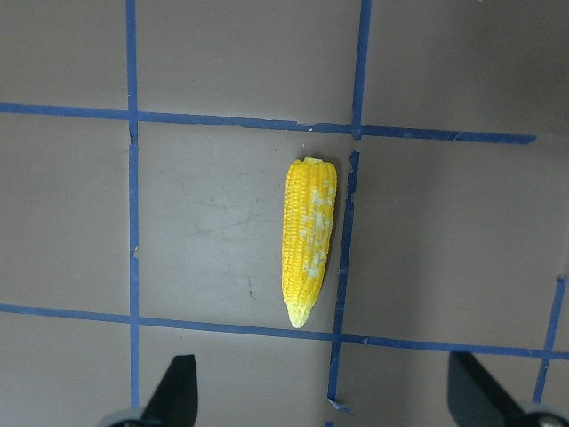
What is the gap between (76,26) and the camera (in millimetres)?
430

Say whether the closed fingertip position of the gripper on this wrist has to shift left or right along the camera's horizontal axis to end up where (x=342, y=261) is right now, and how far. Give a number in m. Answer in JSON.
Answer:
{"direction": "right", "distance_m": 0.050}

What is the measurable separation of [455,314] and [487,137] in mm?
201

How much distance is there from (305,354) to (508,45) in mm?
402

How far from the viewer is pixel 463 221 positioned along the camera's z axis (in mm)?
451

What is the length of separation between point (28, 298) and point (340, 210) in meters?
0.39

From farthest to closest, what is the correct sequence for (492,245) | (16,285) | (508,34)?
(16,285), (492,245), (508,34)

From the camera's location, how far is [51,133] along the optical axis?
1.494ft

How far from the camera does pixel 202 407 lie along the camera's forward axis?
517 millimetres

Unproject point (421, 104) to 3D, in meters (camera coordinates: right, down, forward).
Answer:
(0.139, -0.113, 0.428)

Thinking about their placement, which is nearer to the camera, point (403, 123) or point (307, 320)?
point (403, 123)

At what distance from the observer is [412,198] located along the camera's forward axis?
0.45 metres

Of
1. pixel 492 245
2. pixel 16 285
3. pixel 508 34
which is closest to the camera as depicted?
pixel 508 34

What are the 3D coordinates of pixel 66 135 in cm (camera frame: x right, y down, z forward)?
(-24.6, -8.5, 45.5)

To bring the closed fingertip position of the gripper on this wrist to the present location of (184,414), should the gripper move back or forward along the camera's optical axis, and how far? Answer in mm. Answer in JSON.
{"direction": "back", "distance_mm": 30}

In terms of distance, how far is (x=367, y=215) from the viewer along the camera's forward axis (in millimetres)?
455

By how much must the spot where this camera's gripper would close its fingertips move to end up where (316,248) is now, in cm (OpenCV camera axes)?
(1.7, -2.2, 25.8)

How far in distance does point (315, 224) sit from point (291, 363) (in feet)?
0.63

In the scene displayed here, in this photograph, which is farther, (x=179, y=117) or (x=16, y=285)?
(x=16, y=285)

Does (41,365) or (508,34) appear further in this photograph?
(41,365)

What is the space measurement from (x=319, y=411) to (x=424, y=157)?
33.1cm

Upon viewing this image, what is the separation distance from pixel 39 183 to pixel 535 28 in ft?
1.82

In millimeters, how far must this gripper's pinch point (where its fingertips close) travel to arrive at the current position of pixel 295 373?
366

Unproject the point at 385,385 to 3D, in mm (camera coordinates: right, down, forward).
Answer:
(117, 209, 497)

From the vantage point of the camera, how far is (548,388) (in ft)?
1.59

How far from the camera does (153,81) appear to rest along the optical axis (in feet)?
1.44

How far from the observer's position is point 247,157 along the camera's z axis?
0.45 meters
